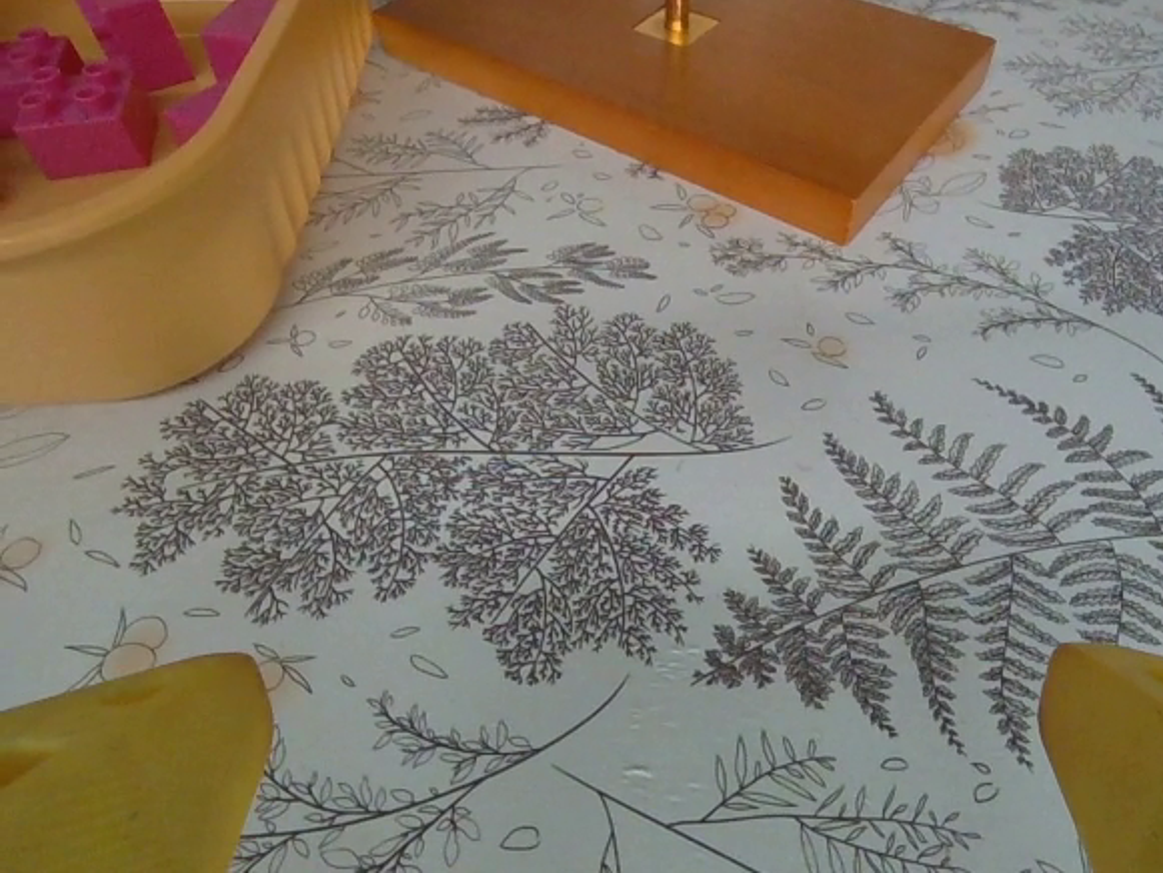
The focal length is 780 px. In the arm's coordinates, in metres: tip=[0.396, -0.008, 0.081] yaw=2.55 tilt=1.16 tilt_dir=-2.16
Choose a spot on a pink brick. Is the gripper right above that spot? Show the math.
Pink brick: at (229, 37)
Going straight down, the gripper lands at: (658, 823)
Error right in the picture ≈ -0.139 m
Error up in the picture ≈ 0.229 m
Picture right, in the arm's axes = (cos(yaw), sin(yaw)) = (cos(2.55), sin(2.55)) = (-0.830, 0.558)
Picture up, in the arm's axes = (-sin(yaw), cos(yaw)) = (-0.558, -0.830)
Move = error right × picture right + error up × picture up = -0.139 × (-0.830, 0.558) + 0.229 × (-0.558, -0.830) = (-0.012, -0.268) m
New position = tip + move = (0.396, -0.008) + (-0.012, -0.268) = (0.384, -0.276) m
Distance to move = √((-0.012)² + (-0.268)²) = 0.268 m
Lined up (within 0.02 m)? 0.268 ≥ 0.02, so no
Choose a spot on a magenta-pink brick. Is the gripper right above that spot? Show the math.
Magenta-pink brick: at (141, 27)
Going straight down, the gripper lands at: (658, 823)
Error right in the picture ≈ -0.180 m
Error up in the picture ≈ 0.250 m
Picture right, in the arm's axes = (cos(yaw), sin(yaw)) = (cos(2.55), sin(2.55)) = (-0.830, 0.558)
Picture up, in the arm's axes = (-sin(yaw), cos(yaw)) = (-0.558, -0.830)
Move = error right × picture right + error up × picture up = -0.180 × (-0.830, 0.558) + 0.250 × (-0.558, -0.830) = (0.010, -0.308) m
New position = tip + move = (0.396, -0.008) + (0.010, -0.308) = (0.406, -0.316) m
Distance to move = √(0.010² + (-0.308)²) = 0.308 m
Lined up (within 0.02 m)? 0.308 ≥ 0.02, so no
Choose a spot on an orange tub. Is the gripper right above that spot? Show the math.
Orange tub: at (141, 273)
Going straight down, the gripper lands at: (658, 823)
Error right in the picture ≈ -0.112 m
Error up in the picture ≈ 0.101 m
Picture right, in the arm's axes = (cos(yaw), sin(yaw)) = (cos(2.55), sin(2.55)) = (-0.830, 0.558)
Picture up, in the arm's axes = (-sin(yaw), cos(yaw)) = (-0.558, -0.830)
Move = error right × picture right + error up × picture up = -0.112 × (-0.830, 0.558) + 0.101 × (-0.558, -0.830) = (0.037, -0.146) m
New position = tip + move = (0.396, -0.008) + (0.037, -0.146) = (0.433, -0.154) m
Distance to move = √(0.037² + (-0.146)²) = 0.151 m
Lined up (within 0.02 m)? 0.151 ≥ 0.02, so no
